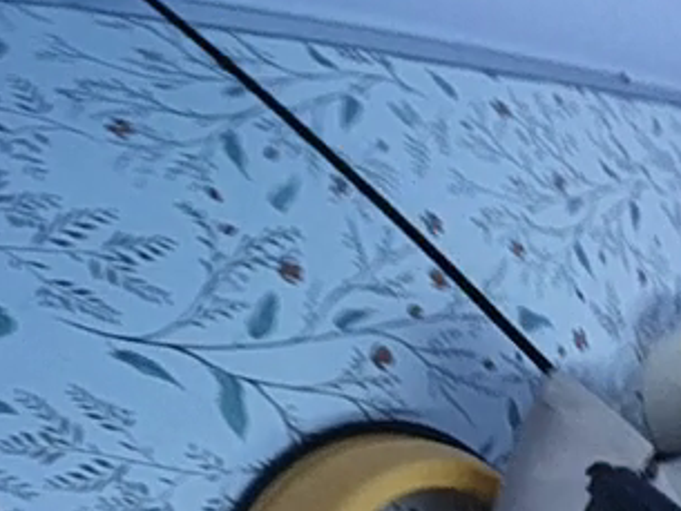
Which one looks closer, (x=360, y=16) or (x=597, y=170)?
(x=360, y=16)

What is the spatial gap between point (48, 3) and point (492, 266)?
1.119ft

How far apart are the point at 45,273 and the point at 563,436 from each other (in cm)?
27.0

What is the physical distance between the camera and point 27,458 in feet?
1.069

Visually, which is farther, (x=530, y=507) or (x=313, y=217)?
(x=313, y=217)

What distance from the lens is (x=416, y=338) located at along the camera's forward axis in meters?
0.462

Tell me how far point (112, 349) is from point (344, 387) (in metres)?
0.131

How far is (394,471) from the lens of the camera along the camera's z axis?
1.215 ft

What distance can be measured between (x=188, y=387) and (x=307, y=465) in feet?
0.239

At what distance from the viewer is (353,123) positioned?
1.673ft

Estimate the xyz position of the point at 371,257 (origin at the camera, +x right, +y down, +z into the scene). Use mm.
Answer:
(19, 1, 471)

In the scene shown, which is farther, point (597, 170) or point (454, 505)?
point (597, 170)

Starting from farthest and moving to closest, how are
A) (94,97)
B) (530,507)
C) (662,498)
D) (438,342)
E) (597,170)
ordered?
(597,170) > (438,342) > (94,97) > (530,507) > (662,498)

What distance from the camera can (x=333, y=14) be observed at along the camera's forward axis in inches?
21.71

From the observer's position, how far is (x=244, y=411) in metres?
0.390

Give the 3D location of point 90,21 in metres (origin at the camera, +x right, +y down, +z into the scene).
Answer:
(-0.155, -0.144, 0.439)

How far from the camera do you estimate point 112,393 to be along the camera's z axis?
35.9cm

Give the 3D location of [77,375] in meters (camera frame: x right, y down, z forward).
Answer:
(-0.126, 0.061, 0.354)

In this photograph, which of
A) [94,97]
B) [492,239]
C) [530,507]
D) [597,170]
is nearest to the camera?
[530,507]

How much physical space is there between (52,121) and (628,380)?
1.429 feet

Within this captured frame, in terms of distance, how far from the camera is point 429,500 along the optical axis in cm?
42.1

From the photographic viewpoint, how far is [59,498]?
0.326 metres

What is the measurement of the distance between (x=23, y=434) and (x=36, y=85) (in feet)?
0.650
